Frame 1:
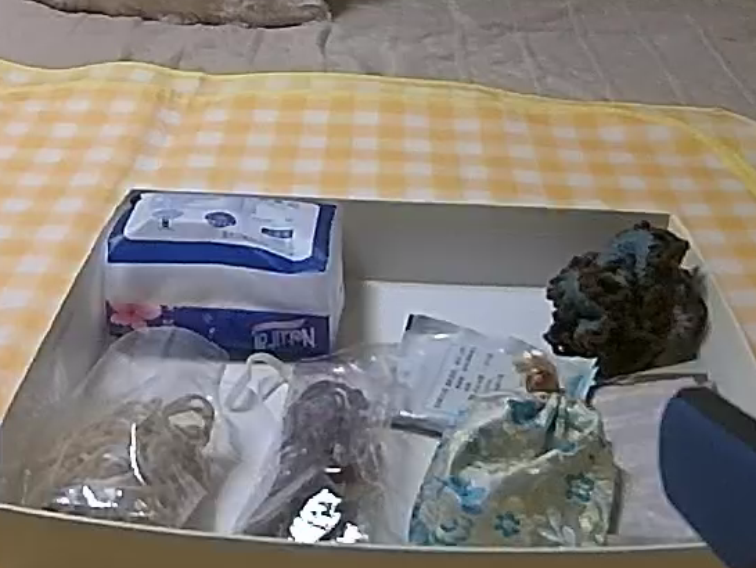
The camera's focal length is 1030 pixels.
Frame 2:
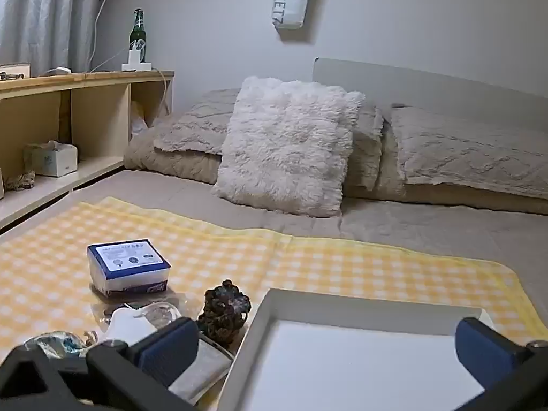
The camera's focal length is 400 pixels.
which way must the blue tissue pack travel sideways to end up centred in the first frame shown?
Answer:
right
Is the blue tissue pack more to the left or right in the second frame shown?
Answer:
left
